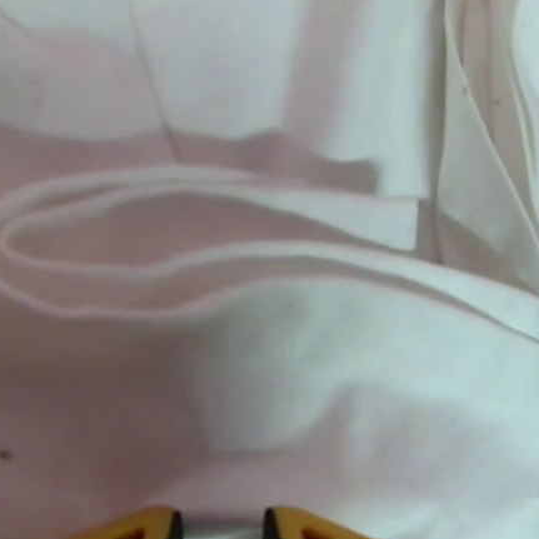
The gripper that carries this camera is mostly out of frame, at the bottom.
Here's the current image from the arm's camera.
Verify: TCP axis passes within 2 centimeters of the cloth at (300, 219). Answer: No
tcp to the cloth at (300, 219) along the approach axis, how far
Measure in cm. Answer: About 3.8 centimeters
